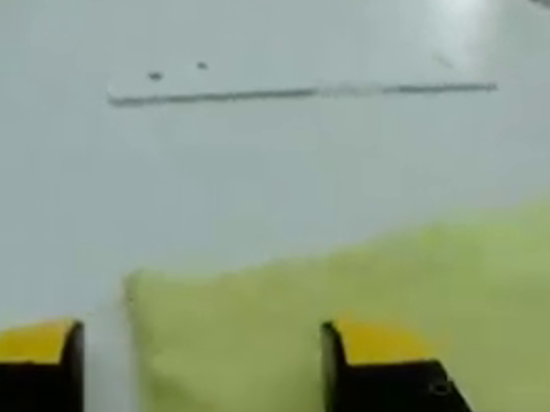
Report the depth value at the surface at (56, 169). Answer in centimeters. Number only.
18.8

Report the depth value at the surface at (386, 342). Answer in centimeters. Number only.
10.7

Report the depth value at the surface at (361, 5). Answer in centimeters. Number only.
44.4

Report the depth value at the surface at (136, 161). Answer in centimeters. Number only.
20.0

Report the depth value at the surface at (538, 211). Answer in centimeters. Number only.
19.7

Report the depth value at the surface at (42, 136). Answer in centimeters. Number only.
20.5

